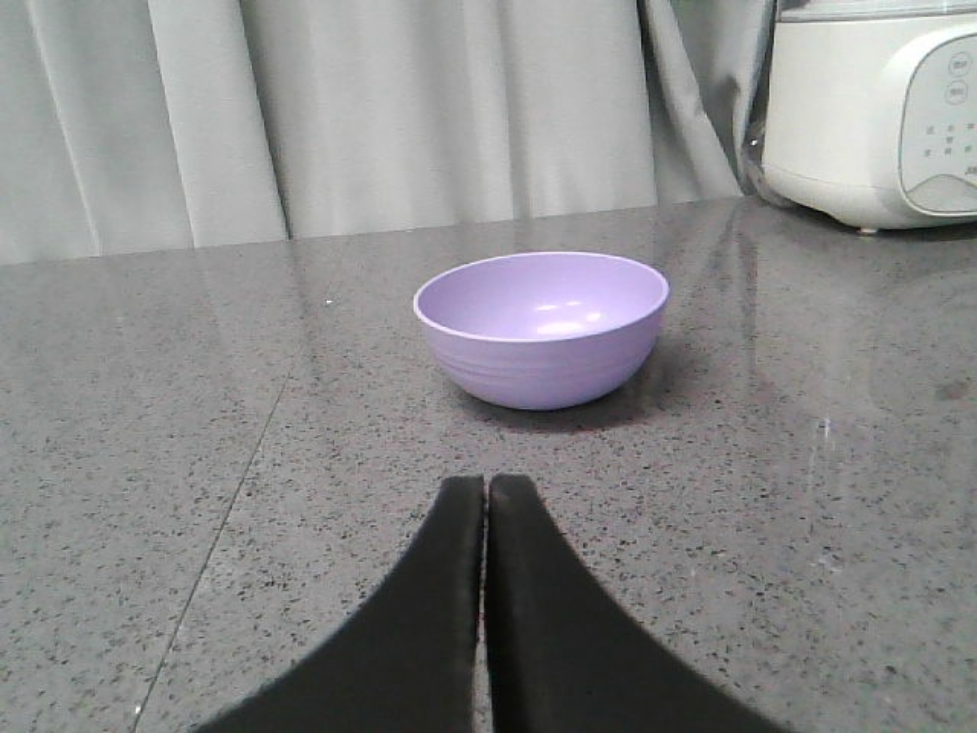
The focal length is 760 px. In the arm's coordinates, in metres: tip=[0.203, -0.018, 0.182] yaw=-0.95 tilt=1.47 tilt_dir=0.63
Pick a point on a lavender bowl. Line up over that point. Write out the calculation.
Lavender bowl: pixel (542, 326)
Going straight down, the gripper lands: below the picture
Gap right in the picture ≈ 0.032 m
Gap up in the picture ≈ 0.314 m
Picture right, in the arm's axes = (cos(yaw), sin(yaw)) = (cos(-0.95), sin(-0.95)) = (0.582, -0.813)
Picture up, in the arm's axes = (-sin(yaw), cos(yaw)) = (0.813, 0.582)
Move = gap right × picture right + gap up × picture up = 0.032 × (0.582, -0.813) + 0.314 × (0.813, 0.582) = (0.274, 0.157) m
Target = tip + move = (0.203, -0.018) + (0.274, 0.157) = (0.477, 0.139) m
Length of the move = √(0.274² + 0.157²) = 0.316 m
Lined up already (within 0.02 m)? 0.316 ≥ 0.02, so no
